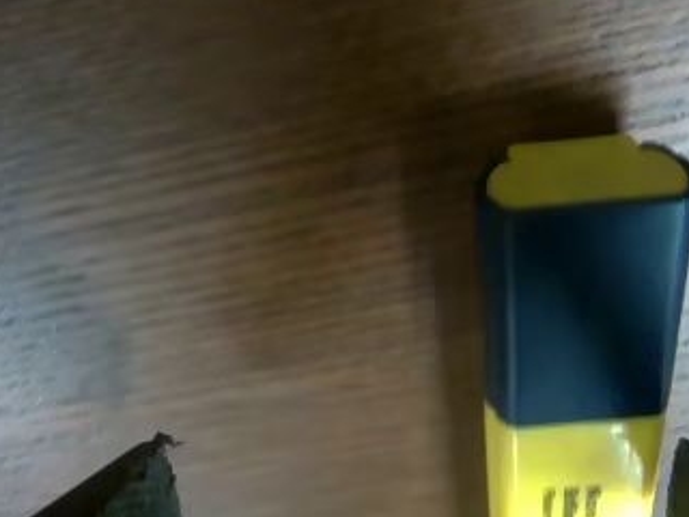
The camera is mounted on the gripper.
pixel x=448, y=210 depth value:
91 millimeters
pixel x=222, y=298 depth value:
102 millimeters
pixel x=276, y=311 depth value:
103 millimeters
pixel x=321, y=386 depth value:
110 millimeters
